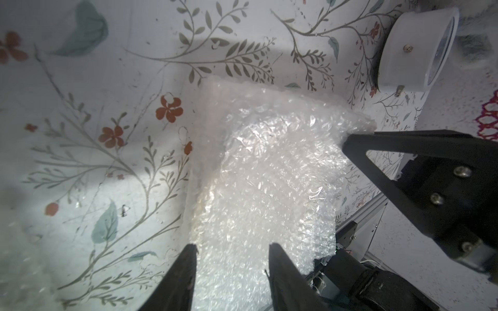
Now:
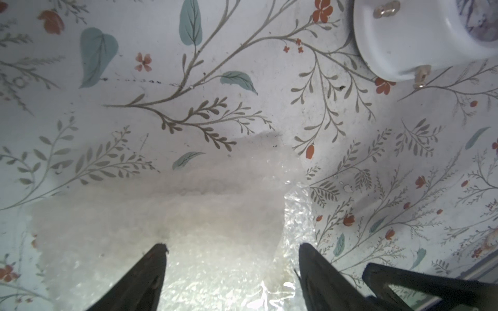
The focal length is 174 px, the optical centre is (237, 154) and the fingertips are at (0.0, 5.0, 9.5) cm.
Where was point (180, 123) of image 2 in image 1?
[300, 57]
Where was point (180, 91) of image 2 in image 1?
[310, 33]
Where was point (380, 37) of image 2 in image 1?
[394, 62]
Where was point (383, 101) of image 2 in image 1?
[368, 101]
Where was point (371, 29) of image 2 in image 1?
[392, 55]
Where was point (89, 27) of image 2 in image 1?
out of view
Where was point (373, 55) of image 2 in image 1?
[386, 70]
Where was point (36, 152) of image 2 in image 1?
[206, 15]
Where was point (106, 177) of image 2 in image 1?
[243, 74]
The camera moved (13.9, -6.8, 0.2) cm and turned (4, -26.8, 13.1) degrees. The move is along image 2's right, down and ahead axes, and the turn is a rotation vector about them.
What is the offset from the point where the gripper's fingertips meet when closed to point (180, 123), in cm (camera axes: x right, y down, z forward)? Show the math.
Same point in image 1: (300, 57)
Lens distortion: small
With the camera's turn undone = (300, 57) rotated by (-4, 26.8, -13.1) degrees = (380, 21)
Shift in x = 380 - 180 = 200 px
Pixels from centre = 380 - 237 = 143 px
Depth = (focal length * move right - pixels from centre * move ahead) / shift = (174 * 13.9 - 143 * 0.2) / 200 = (2418.6 - 28.6) / 200 = 2390 / 200 = 11.9 cm
Right of the camera = (x - centre x) * depth / focal length = (180 - 237) * 11.9 / 174 = -3.9 cm
Down from the camera = (y - centre y) * depth / focal length = (123 - 154) * 11.9 / 174 = -2.1 cm
Offset = (right, down, depth) - fingertips = (-3.9, -2.1, 11.9) - (0.0, 5.0, 9.5) = (-3.9, -7.1, 2.4) cm
Between the fingers? no
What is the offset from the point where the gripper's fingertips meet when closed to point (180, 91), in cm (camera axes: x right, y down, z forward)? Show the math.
Same point in image 1: (310, 33)
Lens distortion: small
With the camera's turn undone = (310, 33) rotated by (-4, 26.8, -13.1) degrees = (386, -14)
Shift in x = 386 - 180 = 206 px
Pixels from centre = 386 - 237 = 149 px
Depth = (focal length * move right - pixels from centre * move ahead) / shift = (174 * 13.9 - 149 * 0.2) / 206 = (2418.6 - 29.8) / 206 = 2388.8 / 206 = 11.6 cm
Right of the camera: about -3.7 cm
Down from the camera: about -3.9 cm
Offset = (right, down, depth) - fingertips = (-3.7, -3.9, 11.6) - (0.0, 5.0, 9.5) = (-3.7, -8.9, 2.1) cm
Between the fingers? no
